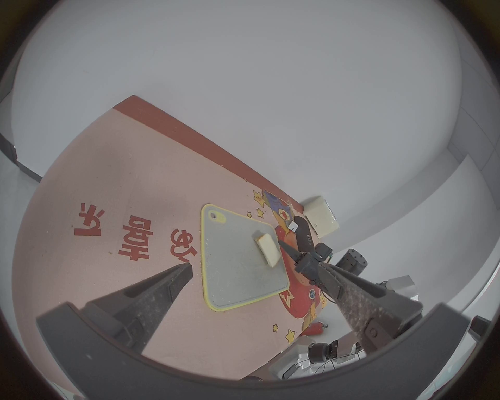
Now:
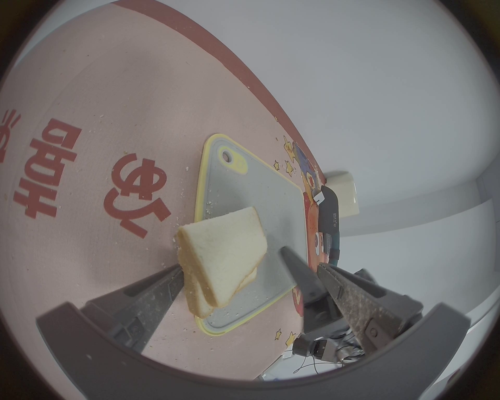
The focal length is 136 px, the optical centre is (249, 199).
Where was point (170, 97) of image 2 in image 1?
[183, 195]
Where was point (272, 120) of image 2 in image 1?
[242, 183]
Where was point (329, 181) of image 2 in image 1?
[306, 207]
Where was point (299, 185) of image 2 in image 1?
[270, 223]
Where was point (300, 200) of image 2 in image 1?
[272, 233]
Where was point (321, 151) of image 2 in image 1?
[290, 187]
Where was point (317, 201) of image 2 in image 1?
[292, 229]
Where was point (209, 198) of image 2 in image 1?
[212, 243]
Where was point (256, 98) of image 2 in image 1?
[229, 171]
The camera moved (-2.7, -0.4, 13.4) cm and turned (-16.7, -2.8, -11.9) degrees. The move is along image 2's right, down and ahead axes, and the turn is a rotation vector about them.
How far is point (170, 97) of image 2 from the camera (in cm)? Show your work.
Same point in image 1: (183, 195)
Lens distortion: too large to triangulate
Depth by eye ≈ 9.8 cm
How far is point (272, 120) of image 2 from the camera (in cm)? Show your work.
Same point in image 1: (242, 183)
Lens distortion: too large to triangulate
Depth by eye ≈ 27.1 cm
